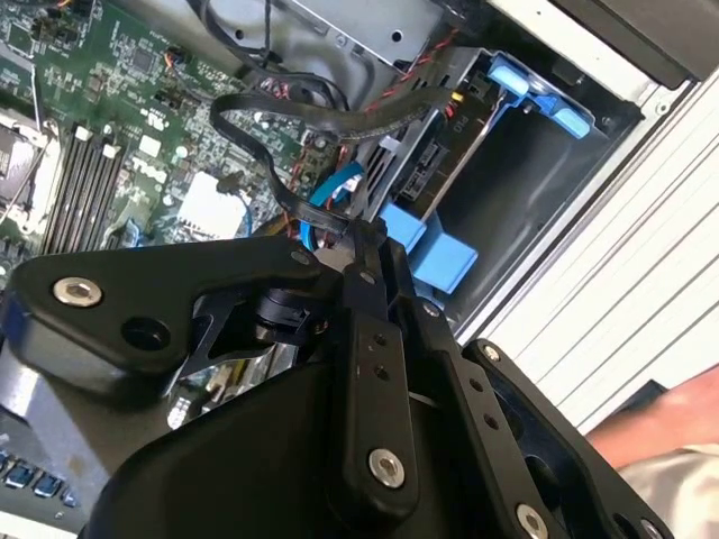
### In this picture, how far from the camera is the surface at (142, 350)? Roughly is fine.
About 7 centimeters.

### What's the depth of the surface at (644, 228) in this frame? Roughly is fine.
Depth: 37 centimeters.

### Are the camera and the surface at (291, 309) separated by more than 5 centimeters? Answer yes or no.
Yes.

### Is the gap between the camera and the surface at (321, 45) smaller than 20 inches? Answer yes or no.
Yes.

